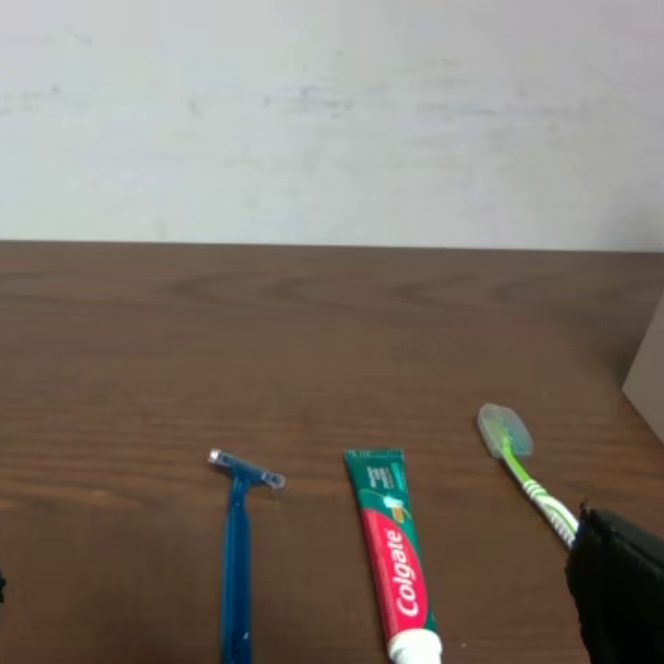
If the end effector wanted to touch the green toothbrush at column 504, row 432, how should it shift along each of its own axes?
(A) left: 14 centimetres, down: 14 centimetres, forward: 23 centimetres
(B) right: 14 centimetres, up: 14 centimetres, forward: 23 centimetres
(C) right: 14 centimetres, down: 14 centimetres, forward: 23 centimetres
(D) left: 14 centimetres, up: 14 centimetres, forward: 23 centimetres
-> (C) right: 14 centimetres, down: 14 centimetres, forward: 23 centimetres
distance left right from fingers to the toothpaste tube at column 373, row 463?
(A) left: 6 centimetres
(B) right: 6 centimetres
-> (B) right: 6 centimetres
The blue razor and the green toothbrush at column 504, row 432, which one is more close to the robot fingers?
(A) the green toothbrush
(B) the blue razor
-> (B) the blue razor
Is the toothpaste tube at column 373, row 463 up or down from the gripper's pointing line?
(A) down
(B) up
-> (A) down
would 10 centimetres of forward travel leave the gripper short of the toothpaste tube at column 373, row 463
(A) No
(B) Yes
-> (B) Yes
